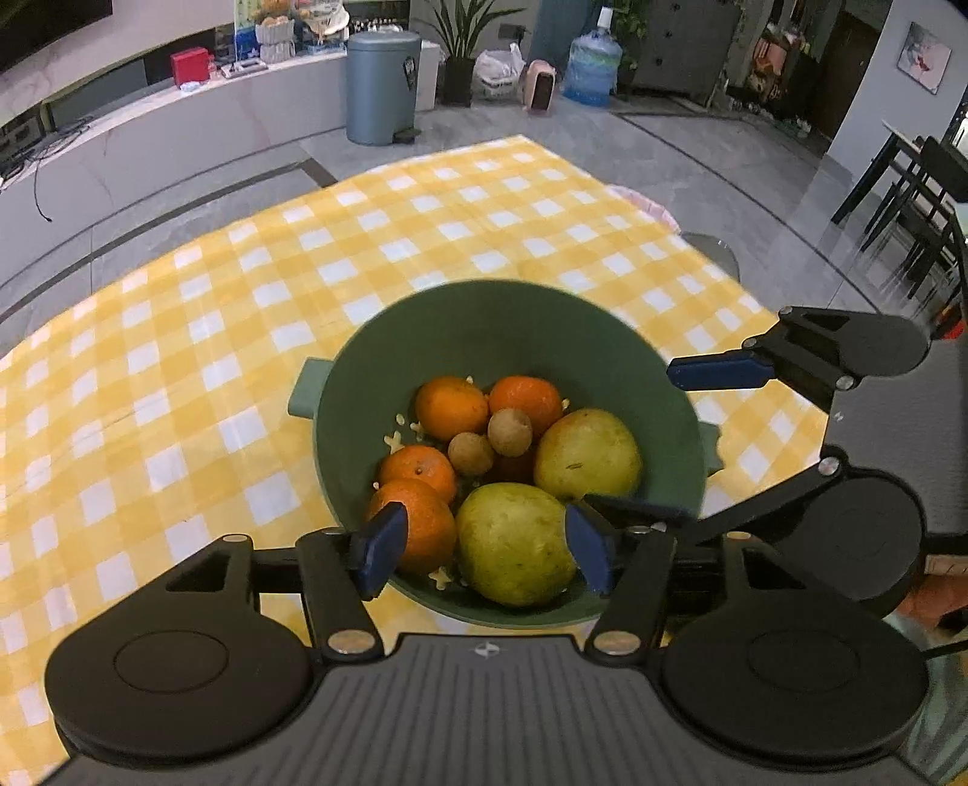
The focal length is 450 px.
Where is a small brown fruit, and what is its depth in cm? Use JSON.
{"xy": [472, 457], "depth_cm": 24.9}
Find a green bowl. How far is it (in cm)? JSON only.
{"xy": [485, 331], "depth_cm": 28.1}
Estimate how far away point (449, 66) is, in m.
1.51
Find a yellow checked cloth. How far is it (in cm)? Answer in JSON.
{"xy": [149, 438], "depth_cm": 25.3}
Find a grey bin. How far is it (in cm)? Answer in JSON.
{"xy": [381, 58], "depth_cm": 108.8}
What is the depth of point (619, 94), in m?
2.11
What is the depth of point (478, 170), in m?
0.50
